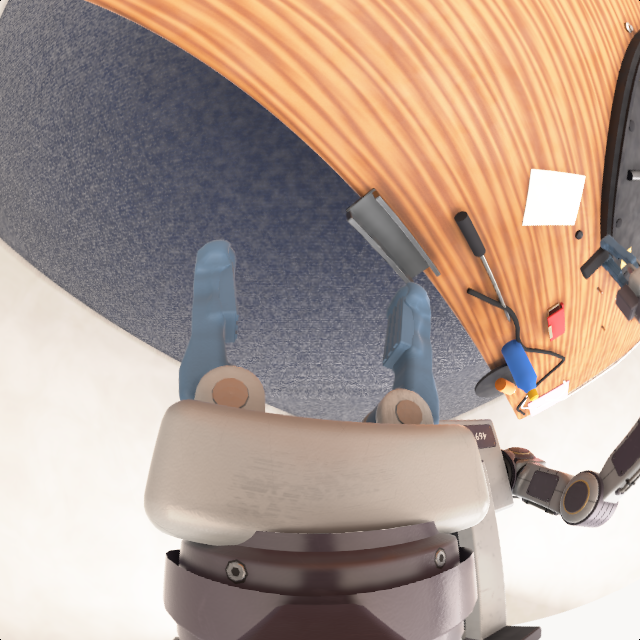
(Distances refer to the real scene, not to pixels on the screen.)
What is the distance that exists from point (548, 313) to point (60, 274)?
240.4cm

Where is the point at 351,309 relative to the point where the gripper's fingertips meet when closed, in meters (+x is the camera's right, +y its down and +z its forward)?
(0.175, -0.039, 1.374)

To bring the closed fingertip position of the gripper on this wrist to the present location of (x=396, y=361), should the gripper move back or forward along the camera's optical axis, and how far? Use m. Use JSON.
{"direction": "back", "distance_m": 0.020}

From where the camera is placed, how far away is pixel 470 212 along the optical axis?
0.339m

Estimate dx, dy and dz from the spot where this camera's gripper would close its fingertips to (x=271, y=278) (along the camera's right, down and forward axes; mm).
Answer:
(-241, -189, 1215)

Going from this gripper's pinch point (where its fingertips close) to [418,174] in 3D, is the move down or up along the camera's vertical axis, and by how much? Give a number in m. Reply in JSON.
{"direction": "up", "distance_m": 0.172}

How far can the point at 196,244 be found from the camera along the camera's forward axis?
1176 mm

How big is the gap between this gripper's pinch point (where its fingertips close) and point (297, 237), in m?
1.115

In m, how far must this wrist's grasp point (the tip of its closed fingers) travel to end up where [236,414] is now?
0.085

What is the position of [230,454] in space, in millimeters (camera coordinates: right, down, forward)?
(-15, 23, 40)

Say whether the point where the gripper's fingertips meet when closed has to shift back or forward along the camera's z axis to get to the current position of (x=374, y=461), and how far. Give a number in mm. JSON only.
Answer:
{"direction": "back", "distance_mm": 76}

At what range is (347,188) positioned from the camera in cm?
101.2

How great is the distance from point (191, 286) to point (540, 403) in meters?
1.804

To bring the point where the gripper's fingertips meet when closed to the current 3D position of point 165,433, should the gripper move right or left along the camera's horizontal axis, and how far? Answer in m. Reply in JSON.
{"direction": "left", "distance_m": 0.026}

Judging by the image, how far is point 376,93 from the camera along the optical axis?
0.233m

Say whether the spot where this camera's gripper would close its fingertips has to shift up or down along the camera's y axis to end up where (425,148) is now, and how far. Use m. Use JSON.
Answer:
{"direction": "up", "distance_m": 0.198}

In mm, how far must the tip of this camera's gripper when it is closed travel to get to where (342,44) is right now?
294

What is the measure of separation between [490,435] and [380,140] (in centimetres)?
56.6

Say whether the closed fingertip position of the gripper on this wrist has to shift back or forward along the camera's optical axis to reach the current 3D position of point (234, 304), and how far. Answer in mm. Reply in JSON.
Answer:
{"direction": "back", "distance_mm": 36}

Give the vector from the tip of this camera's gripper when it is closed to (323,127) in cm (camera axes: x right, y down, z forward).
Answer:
(0.5, -20.9, 14.5)
